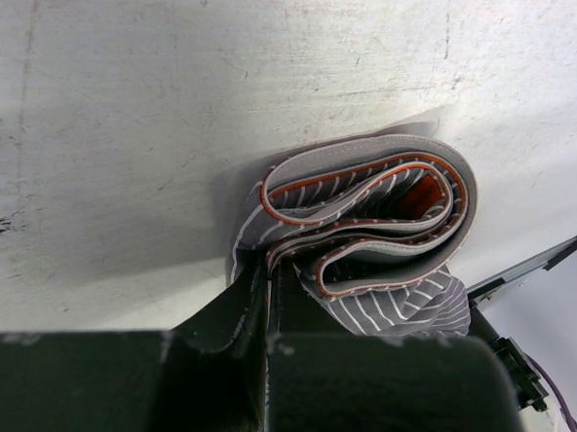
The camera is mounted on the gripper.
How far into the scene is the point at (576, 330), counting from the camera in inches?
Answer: 27.9
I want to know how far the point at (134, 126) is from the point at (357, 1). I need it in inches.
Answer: 2.3
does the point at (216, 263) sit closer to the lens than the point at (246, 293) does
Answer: no
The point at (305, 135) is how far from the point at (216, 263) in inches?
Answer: 2.4
